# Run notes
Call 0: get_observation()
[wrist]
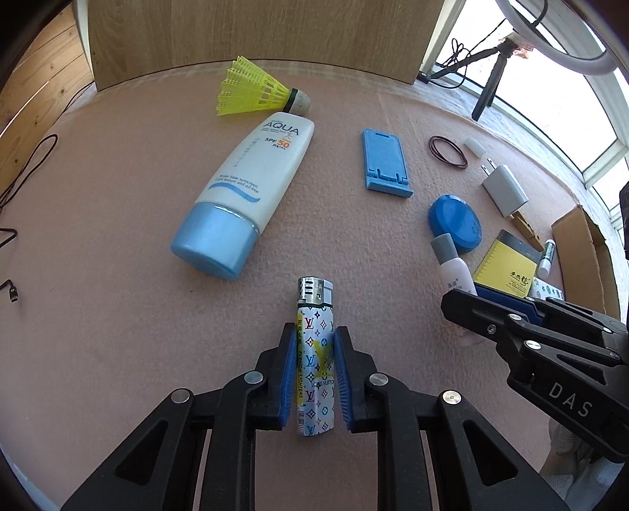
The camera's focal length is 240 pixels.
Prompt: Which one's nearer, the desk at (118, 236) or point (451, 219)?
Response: the desk at (118, 236)

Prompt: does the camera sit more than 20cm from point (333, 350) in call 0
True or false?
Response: false

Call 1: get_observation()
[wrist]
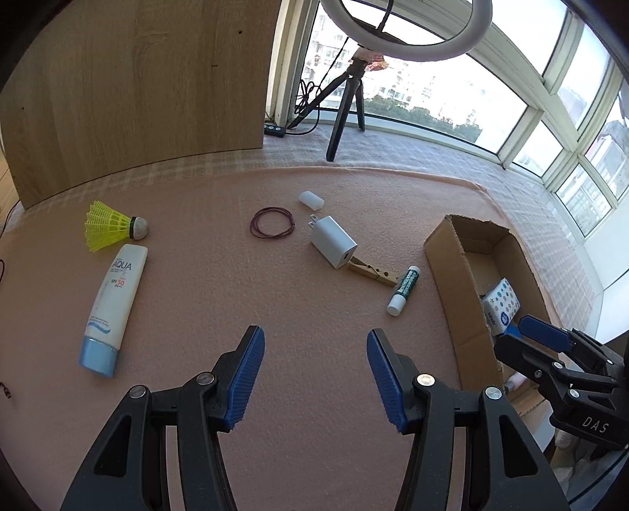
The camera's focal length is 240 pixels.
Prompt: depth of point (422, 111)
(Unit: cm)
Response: 53.4cm

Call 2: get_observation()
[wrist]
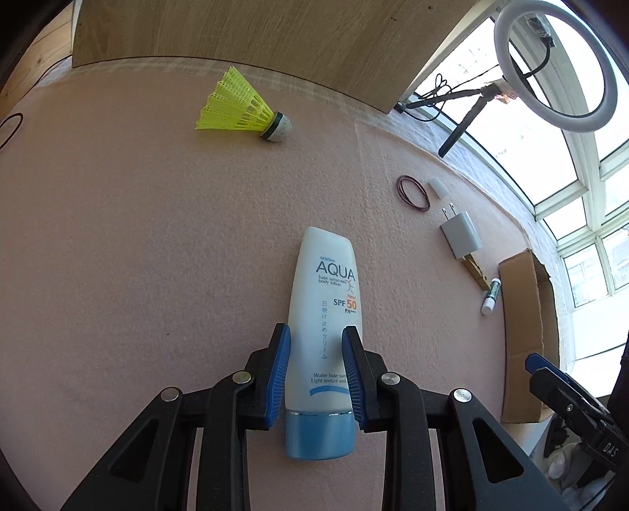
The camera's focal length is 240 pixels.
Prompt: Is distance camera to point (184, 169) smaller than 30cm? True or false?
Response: true

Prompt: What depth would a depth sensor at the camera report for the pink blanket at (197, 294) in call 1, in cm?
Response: 22.0cm

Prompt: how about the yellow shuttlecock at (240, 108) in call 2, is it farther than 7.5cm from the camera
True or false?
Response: true

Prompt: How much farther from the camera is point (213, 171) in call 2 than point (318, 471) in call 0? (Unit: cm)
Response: 6.0cm

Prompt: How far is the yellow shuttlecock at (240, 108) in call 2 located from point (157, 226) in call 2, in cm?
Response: 10.8cm

